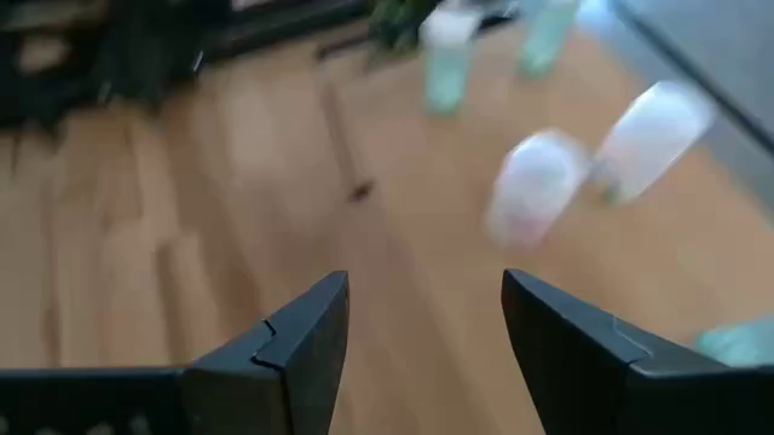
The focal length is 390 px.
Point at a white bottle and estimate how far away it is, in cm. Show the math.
Position in the image: (532, 185)
Opposite edges: (500, 167), (564, 209)
Size in the image = sqrt((564 - 500)^2 + (209 - 167)^2) = 77 px
Actual size: about 3.4 cm
Depth = focal length * actual size / size in the image = 390 * 3.4 / 77 = 17.2 cm
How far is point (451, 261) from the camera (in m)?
0.21
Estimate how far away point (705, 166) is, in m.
0.24
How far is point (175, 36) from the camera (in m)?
0.25
